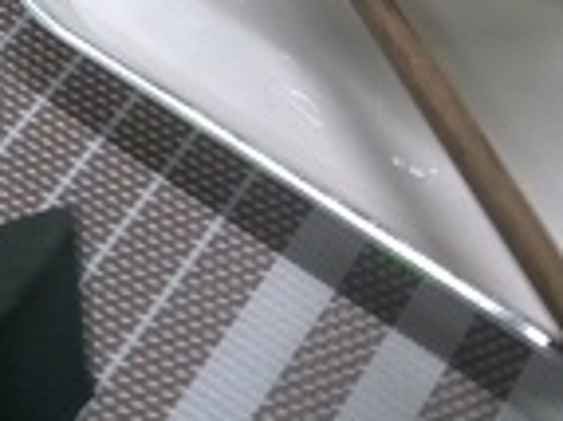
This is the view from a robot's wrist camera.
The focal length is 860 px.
So how far away from us is pixel (x=466, y=159) in this picture?
A) 0.14 m
B) 0.07 m
C) 0.53 m
D) 0.27 m
Answer:
A
the depth at pixel (x=293, y=64)?
A) 0.10 m
B) 0.16 m
Answer:
B
Depth to pixel (x=175, y=53), please.
A) 0.16 m
B) 0.04 m
C) 0.08 m
D) 0.31 m
Answer:
A
distance camera pixel (x=13, y=151)
A) 0.15 m
B) 0.21 m
C) 0.30 m
D) 0.11 m
Answer:
A
Depth estimate for pixel (x=246, y=1), please.
A) 0.16 m
B) 0.28 m
C) 0.09 m
Answer:
A
Give me the depth of pixel (x=49, y=147).
A) 0.28 m
B) 0.15 m
C) 0.50 m
D) 0.08 m
Answer:
B
